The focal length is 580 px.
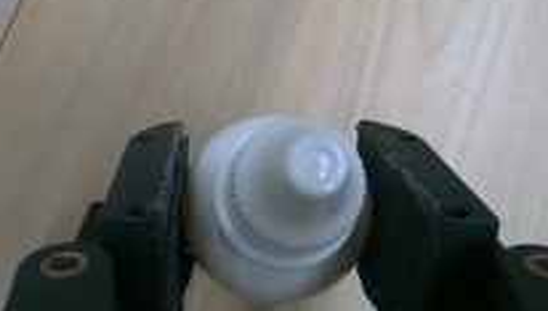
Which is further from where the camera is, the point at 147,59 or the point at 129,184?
the point at 147,59

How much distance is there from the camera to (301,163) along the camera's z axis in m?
0.080

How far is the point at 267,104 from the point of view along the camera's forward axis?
14.8 centimetres

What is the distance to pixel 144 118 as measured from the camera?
0.143 metres

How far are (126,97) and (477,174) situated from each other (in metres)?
0.091

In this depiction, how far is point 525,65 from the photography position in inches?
6.25

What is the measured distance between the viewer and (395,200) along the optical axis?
0.296 feet

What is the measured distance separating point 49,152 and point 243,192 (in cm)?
7.5

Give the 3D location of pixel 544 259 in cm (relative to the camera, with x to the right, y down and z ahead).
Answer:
(3.3, 1.3, 7.6)

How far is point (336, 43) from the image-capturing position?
15.4 centimetres

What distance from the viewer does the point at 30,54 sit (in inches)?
5.61

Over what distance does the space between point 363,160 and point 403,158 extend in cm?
1.5

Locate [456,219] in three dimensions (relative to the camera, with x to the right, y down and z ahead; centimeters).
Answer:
(2.3, 0.8, 7.7)

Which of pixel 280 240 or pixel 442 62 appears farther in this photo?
pixel 442 62

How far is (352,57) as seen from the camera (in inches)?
6.04

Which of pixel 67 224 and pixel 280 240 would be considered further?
pixel 67 224

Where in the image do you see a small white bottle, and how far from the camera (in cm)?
(277, 208), 8.3 cm

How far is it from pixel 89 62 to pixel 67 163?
0.027m
